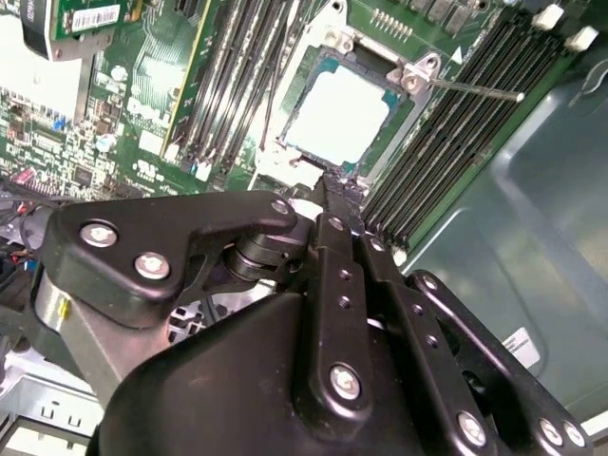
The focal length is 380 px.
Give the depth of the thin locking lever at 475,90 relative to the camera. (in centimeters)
Somewhere near 16.0 cm.

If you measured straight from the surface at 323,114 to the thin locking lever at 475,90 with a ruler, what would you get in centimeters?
Looks like 7.7 cm.

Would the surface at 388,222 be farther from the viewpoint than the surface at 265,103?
yes

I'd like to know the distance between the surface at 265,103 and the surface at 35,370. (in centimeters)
The distance is about 22.3 cm.

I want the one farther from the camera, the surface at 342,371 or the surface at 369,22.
The surface at 369,22 is the more distant one.

